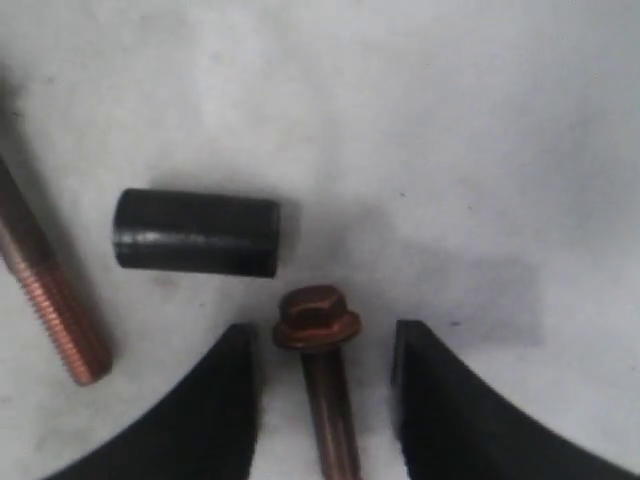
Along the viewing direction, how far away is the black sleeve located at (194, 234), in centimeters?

10 centimeters

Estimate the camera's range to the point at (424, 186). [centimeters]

12 centimeters

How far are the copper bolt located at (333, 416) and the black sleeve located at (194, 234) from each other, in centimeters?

5 centimeters

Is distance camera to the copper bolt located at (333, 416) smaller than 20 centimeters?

yes

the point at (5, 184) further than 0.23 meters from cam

no

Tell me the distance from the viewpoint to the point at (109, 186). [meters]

0.11 meters

